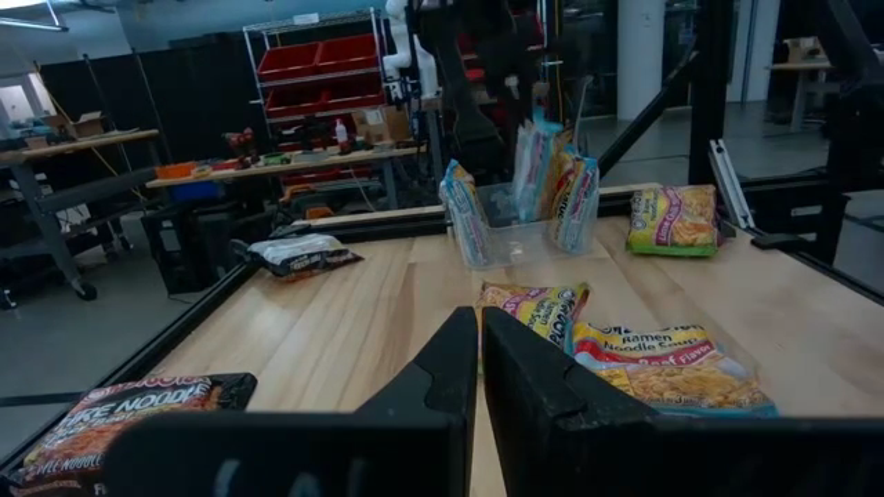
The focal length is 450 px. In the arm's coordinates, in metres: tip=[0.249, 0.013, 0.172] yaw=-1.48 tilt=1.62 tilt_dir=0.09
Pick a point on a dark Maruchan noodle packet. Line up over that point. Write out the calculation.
Dark Maruchan noodle packet: at (60, 474)
Where the gripper would land: below the picture
Error right in the picture ≈ -0.288 m
Error up in the picture ≈ 0.140 m
Picture right, in the arm's axes = (cos(yaw), sin(yaw)) = (cos(-1.48), sin(-1.48)) = (0.091, -0.996)
Picture up, in the arm's axes = (-sin(yaw), cos(yaw)) = (0.996, 0.091)
Move = error right × picture right + error up × picture up = -0.288 × (0.091, -0.996) + 0.140 × (0.996, 0.091) = (0.113, 0.300) m
Goal = tip + move = (0.249, 0.013) + (0.113, 0.300) = (0.362, 0.313) m
Distance to move = √(0.113² + 0.300²) = 0.321 m
Already lined up (within 0.02 m)? 0.321 ≥ 0.02, so no
